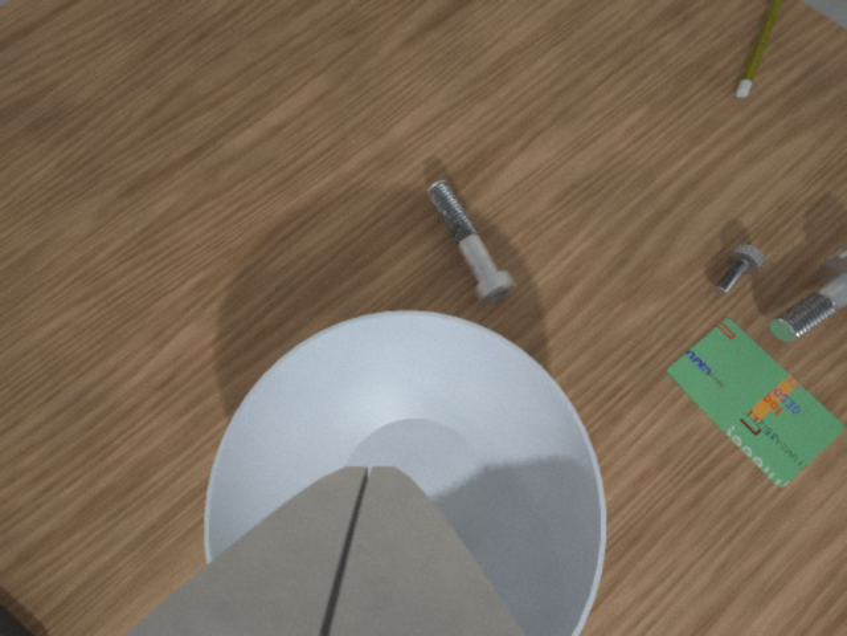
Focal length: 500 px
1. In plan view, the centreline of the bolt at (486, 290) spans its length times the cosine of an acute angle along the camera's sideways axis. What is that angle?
Roughly 64 degrees
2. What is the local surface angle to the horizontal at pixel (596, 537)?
Roughly 85 degrees
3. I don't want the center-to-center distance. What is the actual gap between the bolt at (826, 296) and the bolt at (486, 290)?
Roughly 15 cm
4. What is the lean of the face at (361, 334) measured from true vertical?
Roughly 8 degrees
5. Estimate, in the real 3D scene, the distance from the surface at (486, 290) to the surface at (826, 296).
Roughly 19 cm
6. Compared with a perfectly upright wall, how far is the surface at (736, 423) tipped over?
Roughly 90 degrees
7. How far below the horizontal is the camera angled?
Roughly 72 degrees
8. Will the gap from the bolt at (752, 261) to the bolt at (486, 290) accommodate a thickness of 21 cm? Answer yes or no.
No
